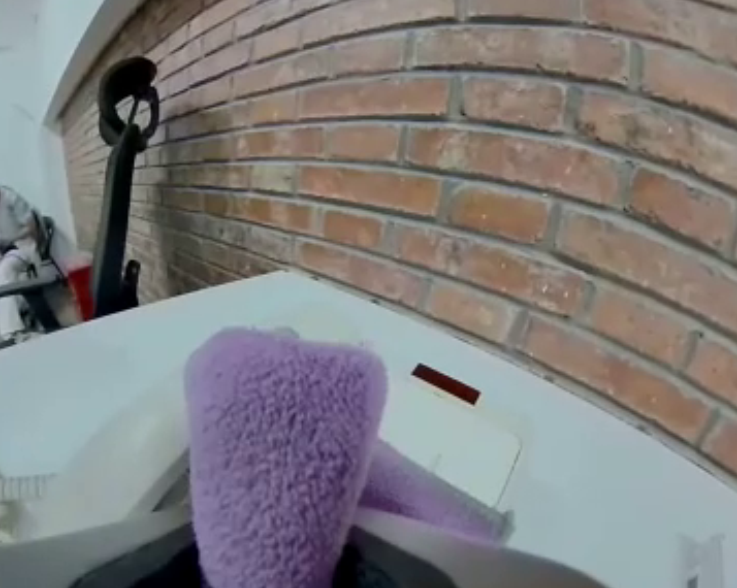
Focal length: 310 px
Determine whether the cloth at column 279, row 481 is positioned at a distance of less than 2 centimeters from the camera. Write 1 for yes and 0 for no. 0
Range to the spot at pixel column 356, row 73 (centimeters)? 39.9 centimeters
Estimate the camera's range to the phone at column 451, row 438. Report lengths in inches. 5.7 inches
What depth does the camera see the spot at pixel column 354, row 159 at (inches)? 17.2 inches
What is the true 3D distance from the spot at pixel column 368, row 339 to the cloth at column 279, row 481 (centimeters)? 31.8 centimeters
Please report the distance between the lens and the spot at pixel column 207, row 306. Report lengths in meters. 0.372 meters
